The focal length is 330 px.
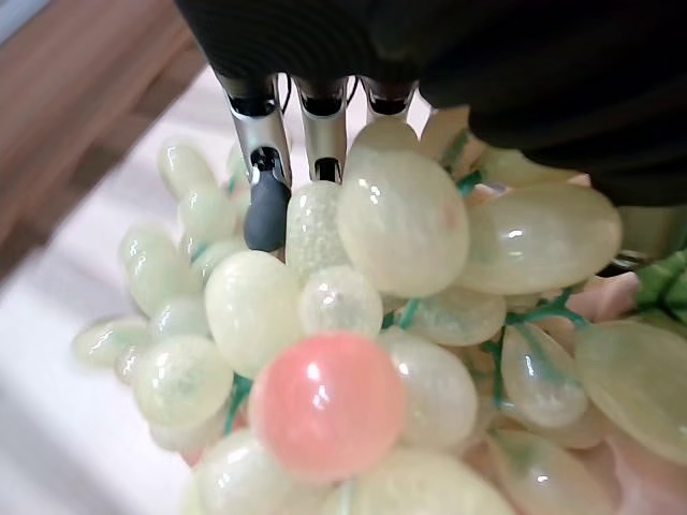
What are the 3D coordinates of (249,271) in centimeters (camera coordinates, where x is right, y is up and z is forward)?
(-2.7, 0.0, 9.1)

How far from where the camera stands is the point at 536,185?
0.081 metres

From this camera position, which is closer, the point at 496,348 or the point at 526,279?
the point at 526,279

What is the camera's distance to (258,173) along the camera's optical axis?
111 millimetres

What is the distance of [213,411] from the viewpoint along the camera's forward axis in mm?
88

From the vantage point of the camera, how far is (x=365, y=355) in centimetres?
7.6

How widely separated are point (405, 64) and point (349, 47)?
1.2cm

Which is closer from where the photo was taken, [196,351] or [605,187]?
[605,187]

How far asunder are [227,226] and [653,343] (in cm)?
13.8

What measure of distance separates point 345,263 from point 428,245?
23 millimetres

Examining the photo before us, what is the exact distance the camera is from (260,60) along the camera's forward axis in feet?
0.240

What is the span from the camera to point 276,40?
66 millimetres

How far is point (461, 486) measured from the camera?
0.224ft

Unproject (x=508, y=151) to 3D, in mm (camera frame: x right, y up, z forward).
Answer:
(40, 31, 85)

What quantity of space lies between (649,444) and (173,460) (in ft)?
0.525

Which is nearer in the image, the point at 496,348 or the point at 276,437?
the point at 276,437

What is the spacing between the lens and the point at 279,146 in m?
0.112

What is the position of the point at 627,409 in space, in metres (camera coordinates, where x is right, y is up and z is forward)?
(0.069, -0.034, 0.082)

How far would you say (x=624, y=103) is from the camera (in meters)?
0.047

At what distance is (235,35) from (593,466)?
6.10 inches

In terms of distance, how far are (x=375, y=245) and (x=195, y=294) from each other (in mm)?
71
